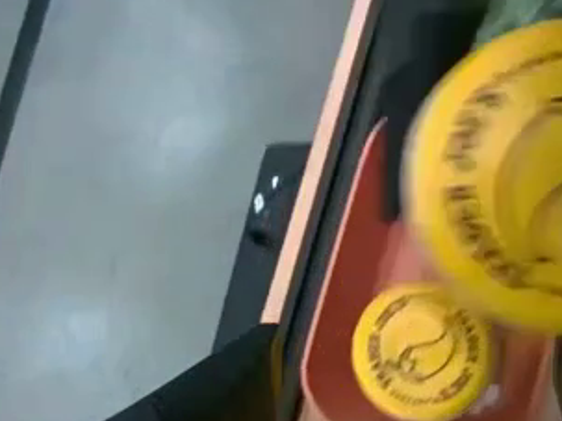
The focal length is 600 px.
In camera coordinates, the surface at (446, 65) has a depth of 0.13 m.
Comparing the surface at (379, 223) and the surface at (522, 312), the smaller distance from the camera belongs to the surface at (522, 312).
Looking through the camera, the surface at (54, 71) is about 1.69 m away.
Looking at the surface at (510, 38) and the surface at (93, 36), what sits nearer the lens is the surface at (510, 38).
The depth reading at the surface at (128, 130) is 1.56 m.
